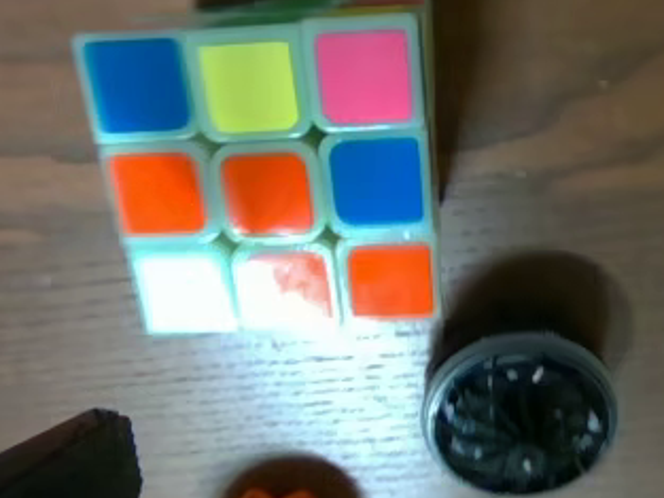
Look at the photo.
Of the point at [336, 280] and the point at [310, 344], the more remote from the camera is the point at [310, 344].
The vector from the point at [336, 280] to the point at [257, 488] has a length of 0.126 m.
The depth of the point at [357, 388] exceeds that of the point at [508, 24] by 0.052 m.
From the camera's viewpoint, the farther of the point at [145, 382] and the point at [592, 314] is the point at [145, 382].
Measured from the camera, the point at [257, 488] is 0.229 m away.
